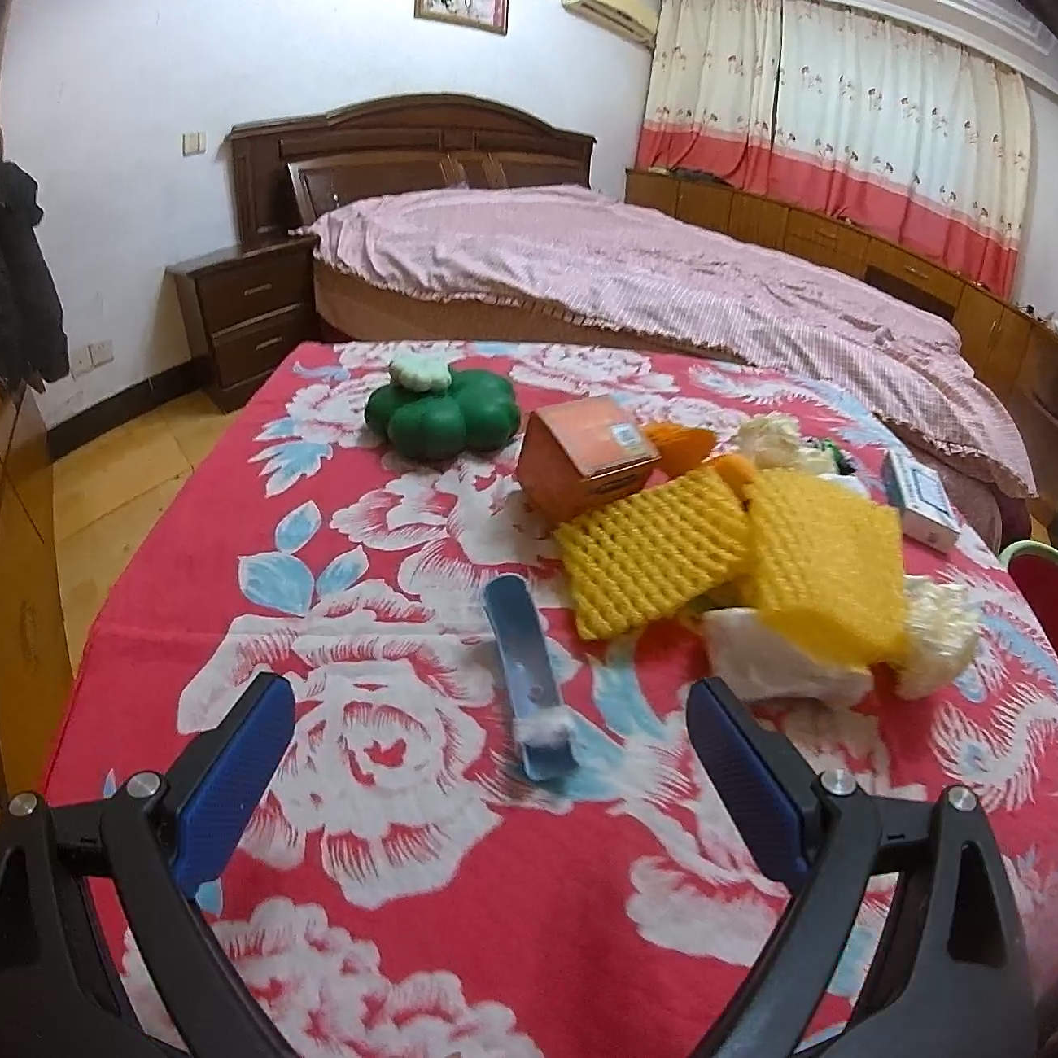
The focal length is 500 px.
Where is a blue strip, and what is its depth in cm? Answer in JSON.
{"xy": [528, 675], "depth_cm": 16.8}
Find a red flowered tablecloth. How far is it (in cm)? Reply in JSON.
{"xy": [417, 920], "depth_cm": 11.4}
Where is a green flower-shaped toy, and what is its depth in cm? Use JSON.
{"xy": [442, 411], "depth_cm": 27.3}
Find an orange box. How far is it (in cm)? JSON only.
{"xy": [585, 464], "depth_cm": 19.8}
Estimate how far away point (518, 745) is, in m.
0.149
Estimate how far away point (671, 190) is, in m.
2.521
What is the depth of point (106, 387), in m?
1.331
